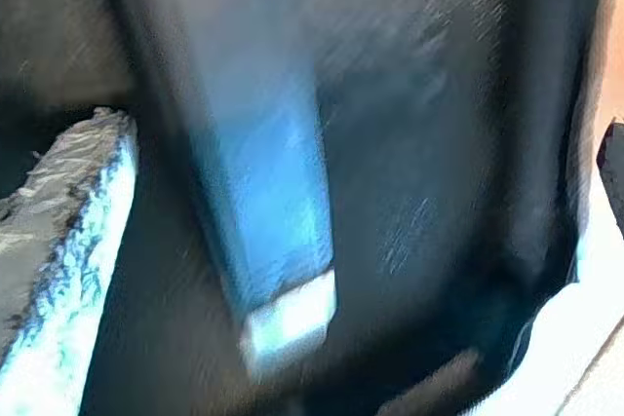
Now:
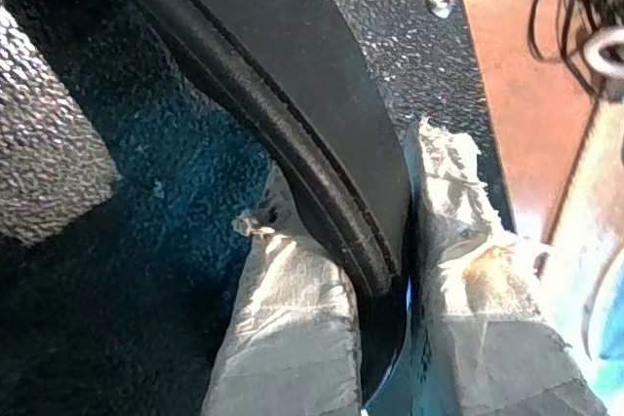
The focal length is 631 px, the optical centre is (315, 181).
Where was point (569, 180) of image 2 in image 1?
out of view
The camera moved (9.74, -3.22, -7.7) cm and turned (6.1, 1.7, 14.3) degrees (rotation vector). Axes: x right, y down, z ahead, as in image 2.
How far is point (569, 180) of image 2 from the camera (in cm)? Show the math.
Same point in image 1: out of view, so can't triangulate
Depth by eye ≈ 70.8 cm
